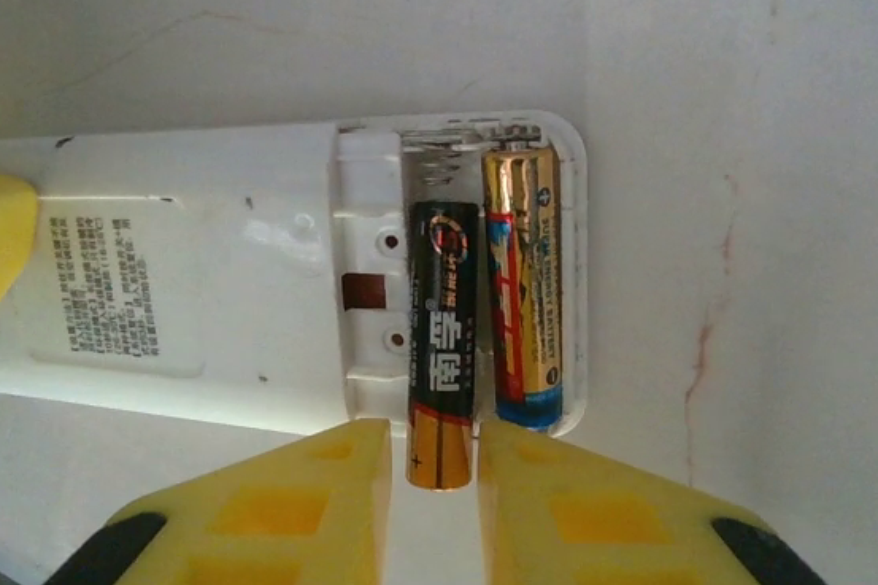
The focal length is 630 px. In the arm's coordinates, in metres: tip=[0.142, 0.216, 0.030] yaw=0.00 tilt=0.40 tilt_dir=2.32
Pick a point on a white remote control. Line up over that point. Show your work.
White remote control: pixel (192, 288)
Going straight down, the gripper lands at: (438, 443)
Gap right in the picture ≈ -0.043 m
Gap up in the picture ≈ 0.021 m
Picture right, in the arm's axes = (cos(yaw), sin(yaw)) = (cos(0.00), sin(0.00)) = (1.000, 0.000)
Picture up, in the arm's axes = (-sin(yaw), cos(yaw)) = (0.000, 1.000)
Move = gap right × picture right + gap up × picture up = -0.043 × (1.000, 0.000) + 0.021 × (0.000, 1.000) = (-0.043, 0.021) m
Goal = tip + move = (0.142, 0.216) + (-0.043, 0.021) = (0.099, 0.237) m
Length of the move = √((-0.043)² + 0.021²) = 0.048 m
Lined up before the move (within 0.02 m)? 0.048 ≥ 0.02, so no
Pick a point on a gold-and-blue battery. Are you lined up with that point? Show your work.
Gold-and-blue battery: pixel (527, 288)
Going straight down, the gripper lands at: (438, 443)
Gap right in the picture ≈ 0.012 m
Gap up in the picture ≈ 0.025 m
Picture right, in the arm's axes = (cos(yaw), sin(yaw)) = (cos(0.00), sin(0.00)) = (1.000, 0.000)
Picture up, in the arm's axes = (-sin(yaw), cos(yaw)) = (0.000, 1.000)
Move = gap right × picture right + gap up × picture up = 0.012 × (1.000, 0.000) + 0.025 × (0.000, 1.000) = (0.012, 0.025) m
Goal = tip + move = (0.142, 0.216) + (0.012, 0.025) = (0.154, 0.241) m
Length of the move = √(0.012² + 0.025²) = 0.028 m
Lined up (within 0.02 m)? 0.028 ≥ 0.02, so no
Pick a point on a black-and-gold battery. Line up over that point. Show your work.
Black-and-gold battery: pixel (442, 321)
Going straight down, the gripper lands at: (438, 443)
Gap right in the picture ≈ 0.000 m
Gap up in the picture ≈ 0.019 m
Picture right, in the arm's axes = (cos(yaw), sin(yaw)) = (cos(0.00), sin(0.00)) = (1.000, 0.000)
Picture up, in the arm's axes = (-sin(yaw), cos(yaw)) = (0.000, 1.000)
Move = gap right × picture right + gap up × picture up = 0.000 × (1.000, 0.000) + 0.019 × (0.000, 1.000) = (0.000, 0.019) m
Goal = tip + move = (0.142, 0.216) + (0.000, 0.019) = (0.142, 0.235) m
Length of the move = √(0.000² + 0.019²) = 0.019 m
Lined up before the move (within 0.02 m)? 0.019 < 0.02, so yes
